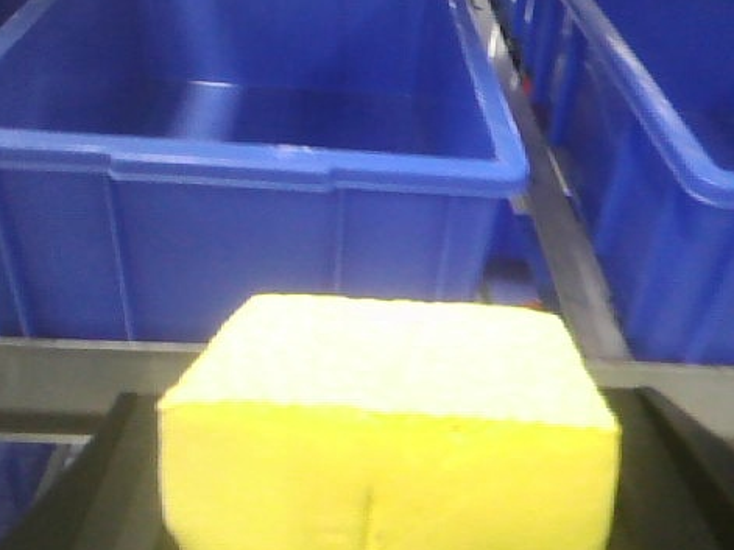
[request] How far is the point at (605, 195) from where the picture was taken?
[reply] The camera is 0.63m from the point at (605, 195).
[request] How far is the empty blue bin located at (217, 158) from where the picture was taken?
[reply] The camera is 0.44m from the empty blue bin located at (217, 158).
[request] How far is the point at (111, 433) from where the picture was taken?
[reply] The camera is 0.10m from the point at (111, 433).
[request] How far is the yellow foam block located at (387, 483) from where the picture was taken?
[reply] The camera is 0.08m from the yellow foam block located at (387, 483).
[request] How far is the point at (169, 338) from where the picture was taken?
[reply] The camera is 0.54m from the point at (169, 338).
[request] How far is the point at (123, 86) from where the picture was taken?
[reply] The camera is 0.82m from the point at (123, 86).
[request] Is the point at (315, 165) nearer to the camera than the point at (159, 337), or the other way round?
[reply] The point at (315, 165) is closer.
